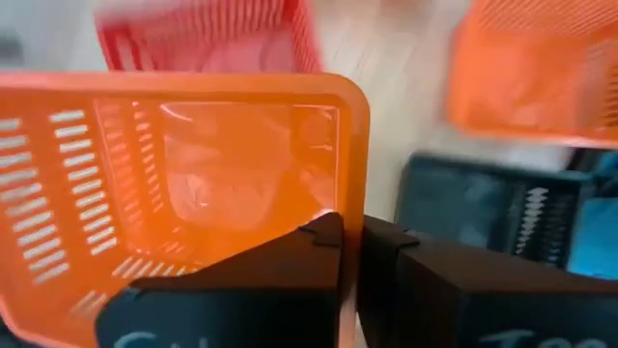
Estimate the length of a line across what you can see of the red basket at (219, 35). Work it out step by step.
True span ≈ 17.4 cm
Edges: (98, 36), (313, 36)
Apparent span = 313 - 98 = 215 px
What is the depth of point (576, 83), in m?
0.324
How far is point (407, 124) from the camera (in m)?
0.335
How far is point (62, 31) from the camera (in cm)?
28.4
